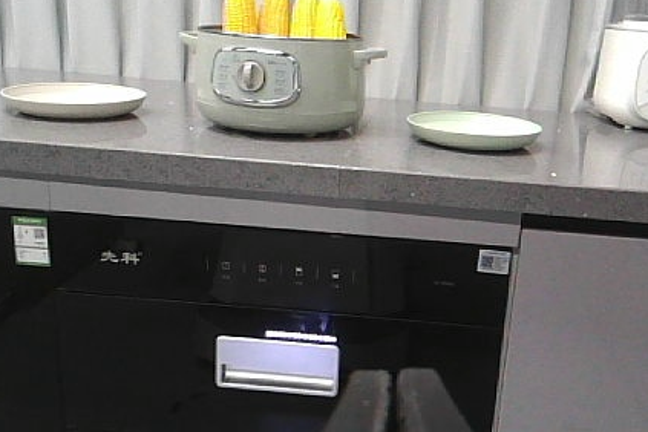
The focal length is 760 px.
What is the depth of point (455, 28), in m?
1.498
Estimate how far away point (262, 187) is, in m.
0.939
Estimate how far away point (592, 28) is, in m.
1.475
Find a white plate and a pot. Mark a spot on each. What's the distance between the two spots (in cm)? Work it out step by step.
White plate: pixel (31, 100), depth ≈ 105.9 cm
Pot: pixel (259, 83), depth ≈ 100.5 cm
Gap in the image plane ≈ 32.4 cm
Depth gap = 105.9 − 100.5 = 5.4 cm
Straight-line distance = √(gap in the image plane² + depth gap²) = √(32.4² + 5.4²) = 32.8 cm
